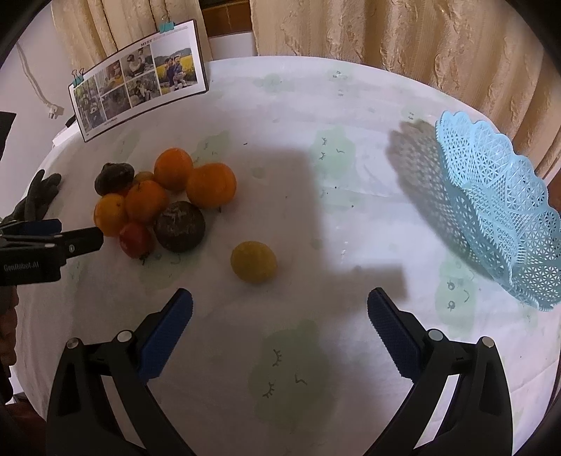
From where the picture was taken, the surface at (251, 160) is about 7.5 inches away.
The camera's distance to the surface at (246, 306) comes out to 5.0 inches.
Judging by eye, the surface at (197, 209) is 6.0 inches from the camera.
The surface at (289, 400) lies at roughly 3.8 inches from the camera.
Measured from the camera, the surface at (168, 153) is 6.5 inches away.
The surface at (128, 104) appears at a camera distance of 10.6 inches.
